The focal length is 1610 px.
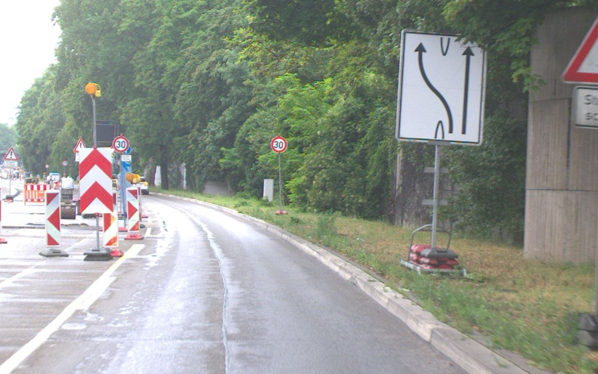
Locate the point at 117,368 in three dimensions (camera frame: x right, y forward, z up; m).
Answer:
(-1.42, 12.62, -1.42)

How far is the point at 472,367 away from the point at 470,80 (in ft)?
35.3

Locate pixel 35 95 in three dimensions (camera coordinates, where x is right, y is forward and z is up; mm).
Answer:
(-4720, 28835, 1632)

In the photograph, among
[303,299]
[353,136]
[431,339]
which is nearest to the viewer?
[431,339]

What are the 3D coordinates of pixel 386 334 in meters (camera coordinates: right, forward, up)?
(0.86, 15.79, -1.43)

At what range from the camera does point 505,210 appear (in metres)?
32.7

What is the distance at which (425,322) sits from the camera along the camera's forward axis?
52.8 ft

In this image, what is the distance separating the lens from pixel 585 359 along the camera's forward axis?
39.4ft

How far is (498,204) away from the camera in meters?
32.8

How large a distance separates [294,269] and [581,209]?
4.82 meters

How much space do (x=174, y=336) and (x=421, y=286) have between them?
20.4 feet

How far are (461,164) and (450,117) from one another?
46.5ft

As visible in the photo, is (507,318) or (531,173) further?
(531,173)

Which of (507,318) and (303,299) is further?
(303,299)

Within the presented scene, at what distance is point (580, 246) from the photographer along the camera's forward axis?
2650 centimetres

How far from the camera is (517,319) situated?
15997 mm

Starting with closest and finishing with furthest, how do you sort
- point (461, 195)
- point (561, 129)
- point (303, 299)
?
point (303, 299) → point (561, 129) → point (461, 195)

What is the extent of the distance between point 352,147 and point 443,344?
4786 cm

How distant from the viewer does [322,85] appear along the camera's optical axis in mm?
65211

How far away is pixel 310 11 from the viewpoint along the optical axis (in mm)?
47825

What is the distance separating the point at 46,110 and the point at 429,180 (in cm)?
1827

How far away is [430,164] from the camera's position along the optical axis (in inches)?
1800

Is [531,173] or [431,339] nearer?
[431,339]
